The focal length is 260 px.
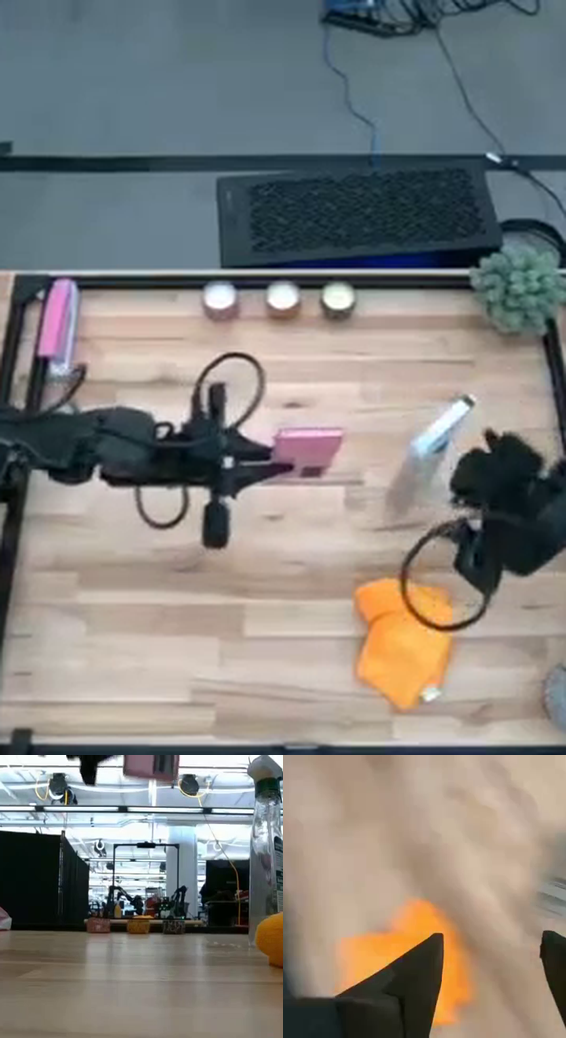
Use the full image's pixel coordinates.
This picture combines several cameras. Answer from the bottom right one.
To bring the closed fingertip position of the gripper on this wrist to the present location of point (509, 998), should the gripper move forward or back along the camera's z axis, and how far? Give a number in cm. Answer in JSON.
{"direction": "forward", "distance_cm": 16.7}

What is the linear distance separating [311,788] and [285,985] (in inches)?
11.78

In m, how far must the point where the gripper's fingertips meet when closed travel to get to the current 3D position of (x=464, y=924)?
0.205

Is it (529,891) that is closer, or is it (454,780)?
(529,891)

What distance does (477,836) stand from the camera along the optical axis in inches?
12.91

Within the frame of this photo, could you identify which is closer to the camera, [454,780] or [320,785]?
[454,780]

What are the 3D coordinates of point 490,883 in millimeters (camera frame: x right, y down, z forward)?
(82, -16, 309)

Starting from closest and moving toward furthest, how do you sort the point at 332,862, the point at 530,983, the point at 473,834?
the point at 530,983, the point at 473,834, the point at 332,862

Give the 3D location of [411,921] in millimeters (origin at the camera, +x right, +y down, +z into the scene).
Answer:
(-15, 32, 329)

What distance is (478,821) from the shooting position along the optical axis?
0.332 metres

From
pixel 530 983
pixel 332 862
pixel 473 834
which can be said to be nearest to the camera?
pixel 530 983

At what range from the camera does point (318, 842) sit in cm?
41.3

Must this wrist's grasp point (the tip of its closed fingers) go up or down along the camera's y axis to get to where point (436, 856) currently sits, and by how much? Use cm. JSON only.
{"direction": "up", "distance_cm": 7.3}

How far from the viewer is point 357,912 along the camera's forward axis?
36.4 centimetres

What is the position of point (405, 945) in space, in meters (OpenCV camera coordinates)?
(-0.022, 0.060, 0.319)

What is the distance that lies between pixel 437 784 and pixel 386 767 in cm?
9.1

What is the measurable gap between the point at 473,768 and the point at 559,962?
0.338 meters

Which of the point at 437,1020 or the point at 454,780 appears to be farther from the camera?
the point at 454,780

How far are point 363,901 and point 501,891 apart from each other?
185 millimetres

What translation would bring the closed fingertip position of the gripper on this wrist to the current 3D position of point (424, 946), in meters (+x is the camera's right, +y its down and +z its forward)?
(-0.029, -0.002, -0.015)

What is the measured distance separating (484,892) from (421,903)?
8.1 cm

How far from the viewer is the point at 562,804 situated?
29.7cm

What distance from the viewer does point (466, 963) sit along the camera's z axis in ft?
0.977

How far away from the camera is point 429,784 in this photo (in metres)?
0.370

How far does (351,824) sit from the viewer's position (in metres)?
0.400

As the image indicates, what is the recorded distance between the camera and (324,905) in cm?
38.5

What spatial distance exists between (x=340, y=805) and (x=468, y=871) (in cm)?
23.0
